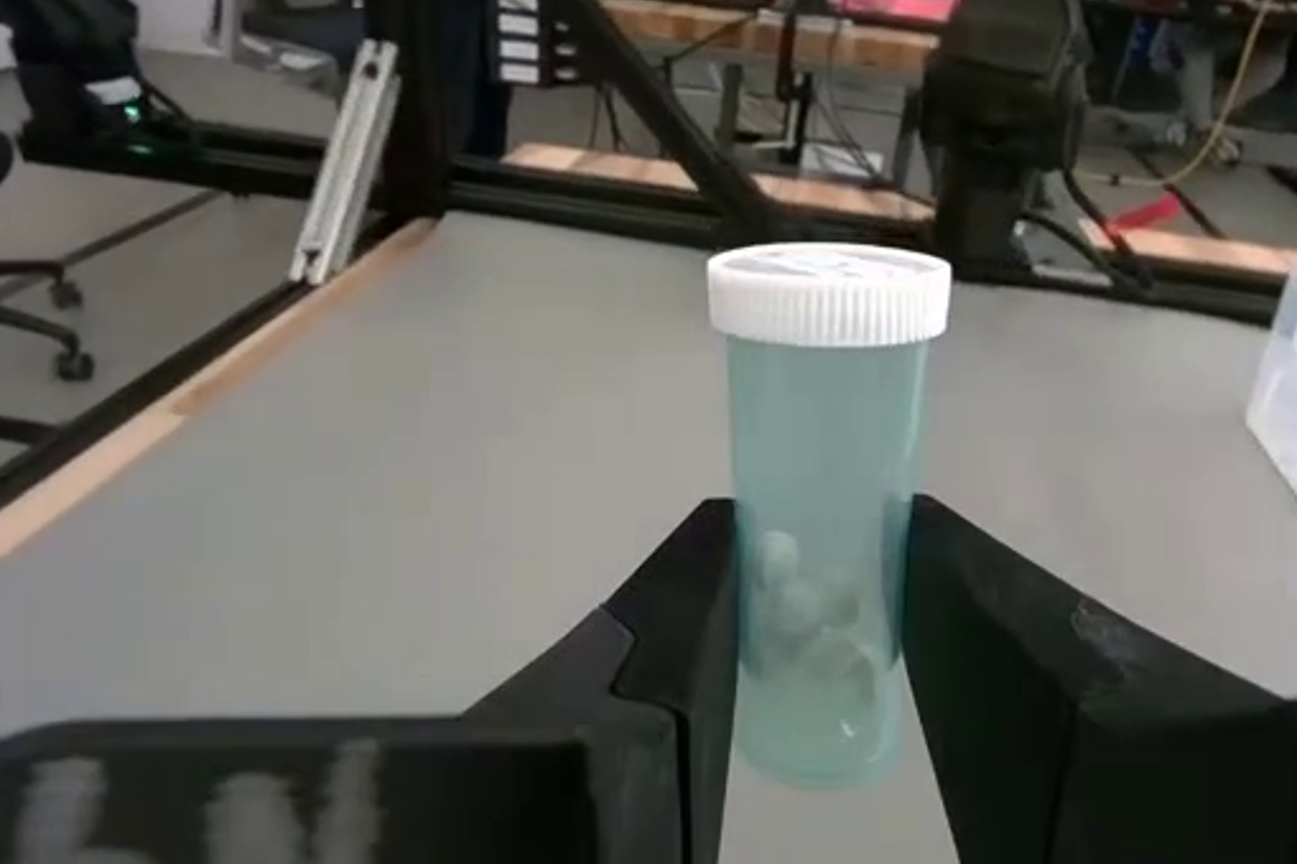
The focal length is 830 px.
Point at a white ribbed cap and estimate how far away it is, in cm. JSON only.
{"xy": [811, 294], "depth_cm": 8.1}
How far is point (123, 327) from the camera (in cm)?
197.1
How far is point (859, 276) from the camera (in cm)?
8.2
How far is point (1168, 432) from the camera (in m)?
0.396
